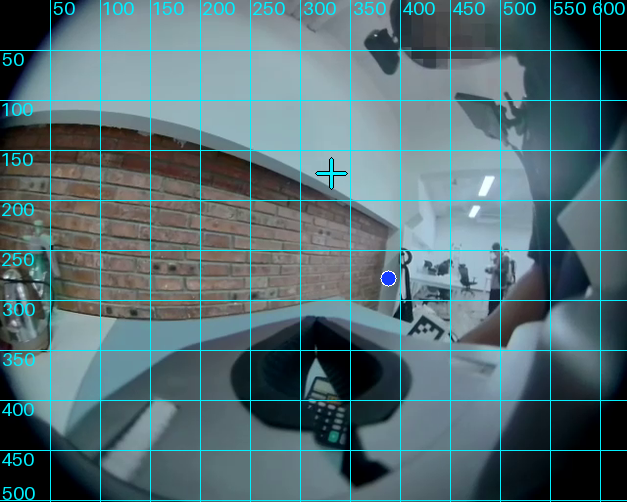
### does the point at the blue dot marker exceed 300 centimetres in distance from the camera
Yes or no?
no

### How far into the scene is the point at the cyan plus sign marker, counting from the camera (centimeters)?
about 72 centimetres

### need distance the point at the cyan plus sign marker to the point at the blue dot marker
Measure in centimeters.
about 138 centimetres

